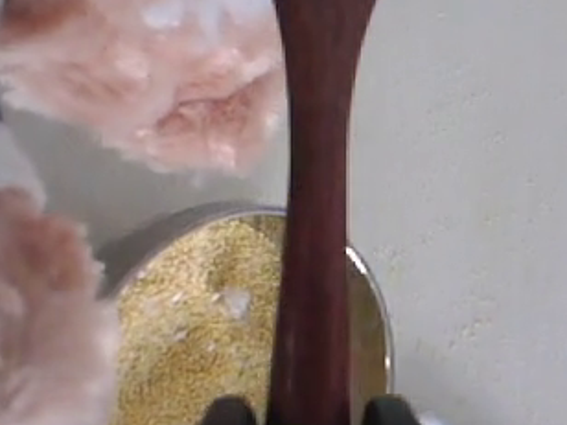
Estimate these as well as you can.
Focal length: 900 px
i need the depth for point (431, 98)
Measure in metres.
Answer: Approx. 0.432 m
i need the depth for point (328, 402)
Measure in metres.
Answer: Approx. 0.102 m
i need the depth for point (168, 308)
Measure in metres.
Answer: Approx. 0.284 m
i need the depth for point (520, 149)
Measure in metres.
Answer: Approx. 0.489 m
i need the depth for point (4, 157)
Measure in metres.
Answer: Approx. 0.142 m
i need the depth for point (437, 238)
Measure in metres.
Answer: Approx. 0.445 m
